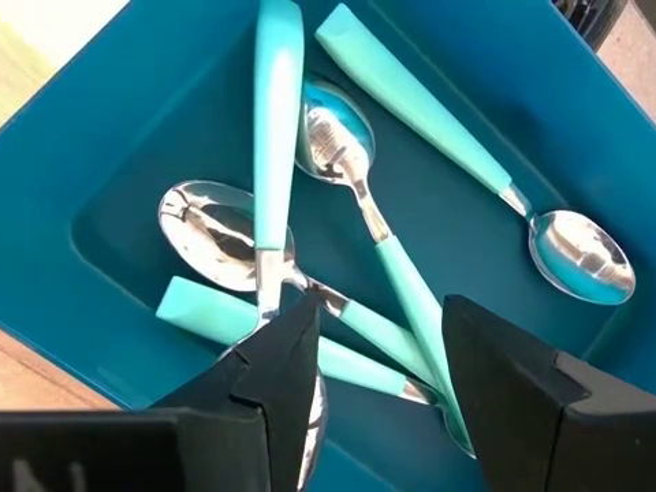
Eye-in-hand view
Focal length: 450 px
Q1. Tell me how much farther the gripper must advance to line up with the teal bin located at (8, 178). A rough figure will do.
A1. 0.03 meters

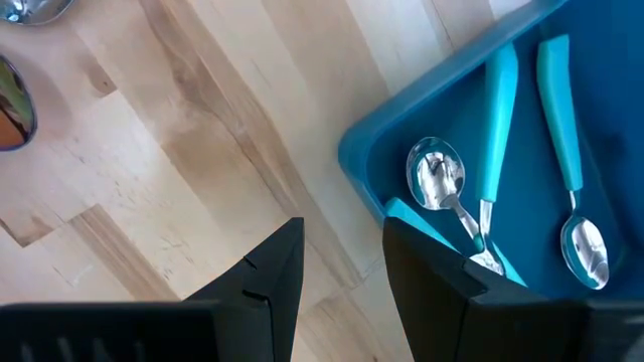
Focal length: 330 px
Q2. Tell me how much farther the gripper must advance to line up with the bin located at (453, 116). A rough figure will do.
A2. 0.12 meters

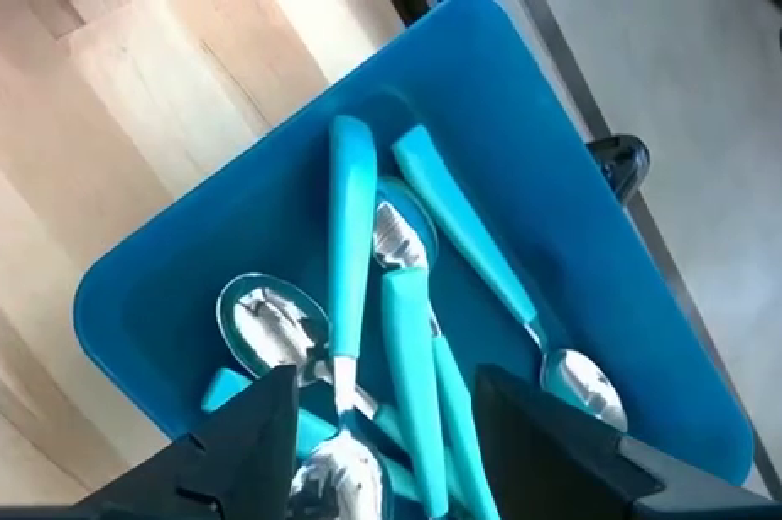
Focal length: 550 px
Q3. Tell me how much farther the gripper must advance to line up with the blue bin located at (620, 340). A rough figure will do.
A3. 0.16 meters

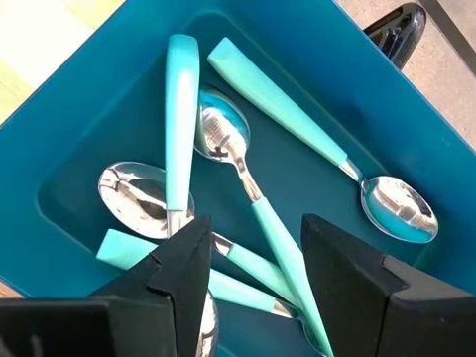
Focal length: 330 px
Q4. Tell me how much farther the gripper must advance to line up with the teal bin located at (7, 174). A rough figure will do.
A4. 0.04 meters

